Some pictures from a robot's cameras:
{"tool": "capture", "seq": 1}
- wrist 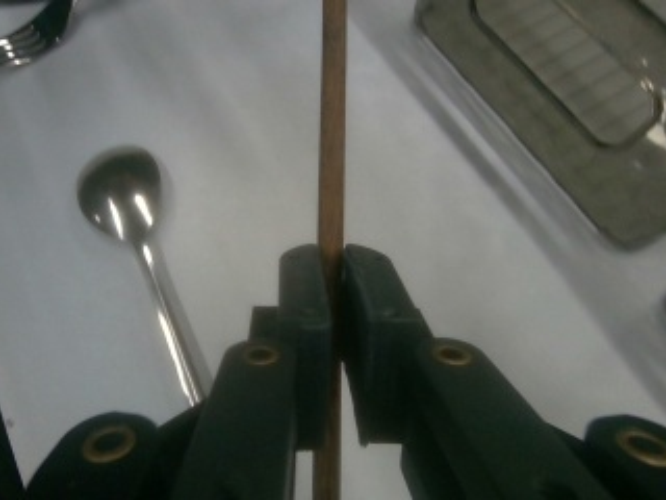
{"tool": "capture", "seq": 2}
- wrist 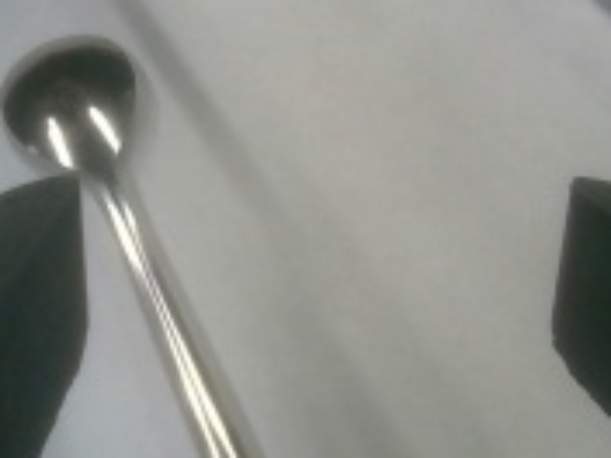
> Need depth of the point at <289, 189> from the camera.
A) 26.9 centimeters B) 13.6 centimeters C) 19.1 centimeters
C) 19.1 centimeters
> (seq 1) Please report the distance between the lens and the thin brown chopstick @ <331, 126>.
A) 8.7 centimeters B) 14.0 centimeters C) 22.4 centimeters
A) 8.7 centimeters
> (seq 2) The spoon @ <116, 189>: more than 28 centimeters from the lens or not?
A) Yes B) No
B) No
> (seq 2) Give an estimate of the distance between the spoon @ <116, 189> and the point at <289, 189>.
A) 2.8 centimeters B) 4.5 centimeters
B) 4.5 centimeters
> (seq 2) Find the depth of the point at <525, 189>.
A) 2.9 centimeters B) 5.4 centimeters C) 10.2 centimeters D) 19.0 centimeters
D) 19.0 centimeters
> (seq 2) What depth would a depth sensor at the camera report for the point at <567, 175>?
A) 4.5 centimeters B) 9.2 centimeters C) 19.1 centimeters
C) 19.1 centimeters
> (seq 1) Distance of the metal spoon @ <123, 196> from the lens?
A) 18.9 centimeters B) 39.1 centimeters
A) 18.9 centimeters
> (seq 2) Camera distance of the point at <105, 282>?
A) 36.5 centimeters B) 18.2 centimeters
B) 18.2 centimeters
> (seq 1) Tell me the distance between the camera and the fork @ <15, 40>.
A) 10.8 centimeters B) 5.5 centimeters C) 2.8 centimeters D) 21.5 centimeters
D) 21.5 centimeters
